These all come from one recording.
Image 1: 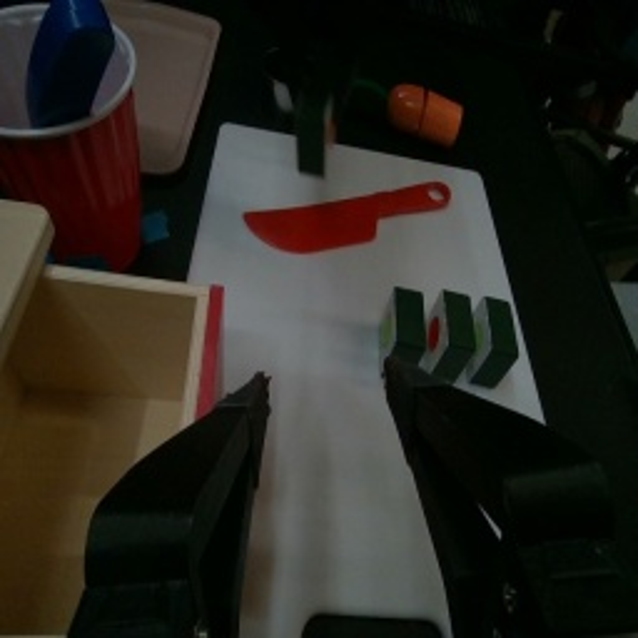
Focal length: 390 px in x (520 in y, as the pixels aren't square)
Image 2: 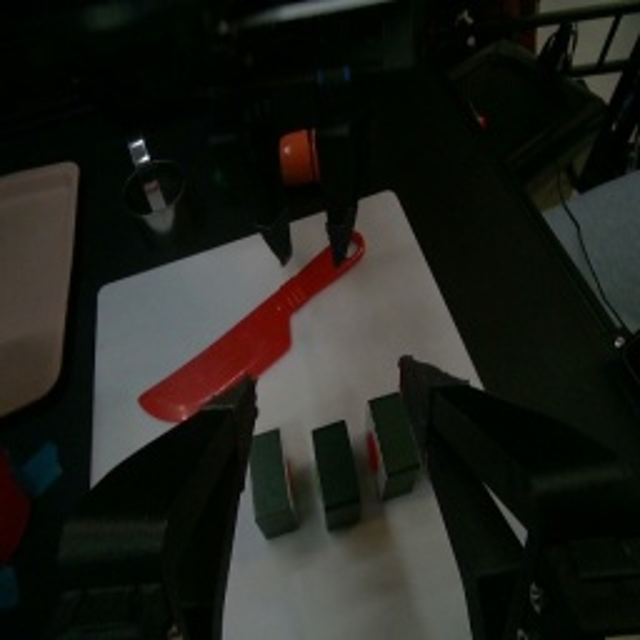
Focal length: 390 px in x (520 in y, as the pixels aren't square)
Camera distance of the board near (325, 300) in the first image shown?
The camera is 299 mm from the board near (325, 300) in the first image shown.
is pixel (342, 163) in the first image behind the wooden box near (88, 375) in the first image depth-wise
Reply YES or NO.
YES.
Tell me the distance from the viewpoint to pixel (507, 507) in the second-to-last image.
Depth: 73 mm.
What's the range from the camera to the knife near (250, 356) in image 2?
Roughly 286 mm from the viewpoint.
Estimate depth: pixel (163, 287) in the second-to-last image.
It's 173 mm away.
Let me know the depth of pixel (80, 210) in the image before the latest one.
Around 222 mm.
